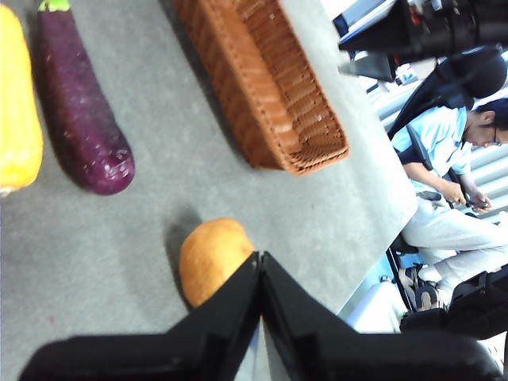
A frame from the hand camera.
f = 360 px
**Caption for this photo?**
Robot gripper above a grey table with produce

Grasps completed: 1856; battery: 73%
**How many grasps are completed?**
1856 grasps

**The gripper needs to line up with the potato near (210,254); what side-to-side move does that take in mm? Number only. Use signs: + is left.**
35

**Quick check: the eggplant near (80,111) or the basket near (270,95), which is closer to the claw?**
eggplant

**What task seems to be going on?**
Picking up a rounded orange-tan item

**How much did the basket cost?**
I can't tell the basket's price from the photo.

